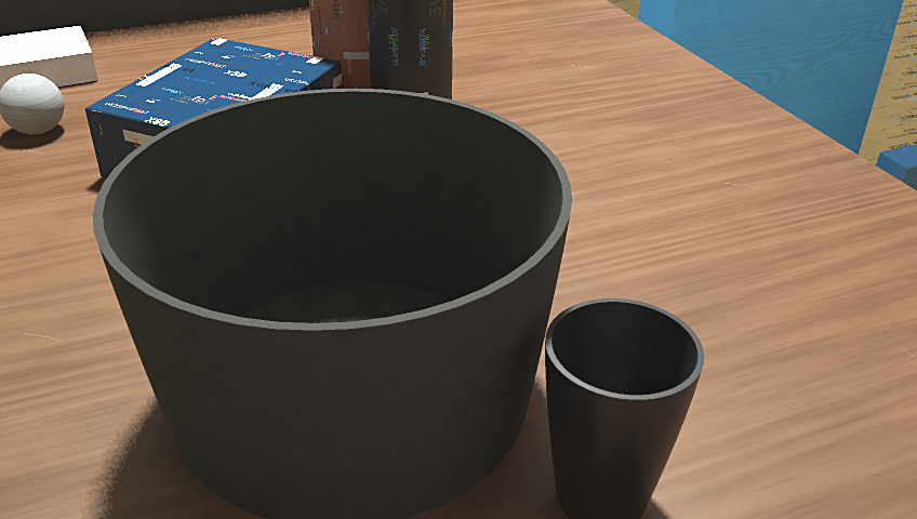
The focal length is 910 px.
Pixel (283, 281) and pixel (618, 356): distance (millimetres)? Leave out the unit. 188
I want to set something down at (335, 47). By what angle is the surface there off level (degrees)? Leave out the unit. 90
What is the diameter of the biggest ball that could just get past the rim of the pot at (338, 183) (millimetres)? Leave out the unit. 173
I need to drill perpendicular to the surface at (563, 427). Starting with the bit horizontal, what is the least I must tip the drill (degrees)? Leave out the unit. 7
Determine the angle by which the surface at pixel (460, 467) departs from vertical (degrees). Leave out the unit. 7
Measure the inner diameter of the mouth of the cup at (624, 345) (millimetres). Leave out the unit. 50
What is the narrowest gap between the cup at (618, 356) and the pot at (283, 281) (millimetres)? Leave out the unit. 7
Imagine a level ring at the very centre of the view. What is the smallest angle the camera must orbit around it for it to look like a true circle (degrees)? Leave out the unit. 56
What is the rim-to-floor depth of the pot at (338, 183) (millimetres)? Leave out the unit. 102
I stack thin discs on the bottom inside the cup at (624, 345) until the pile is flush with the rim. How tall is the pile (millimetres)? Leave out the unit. 75
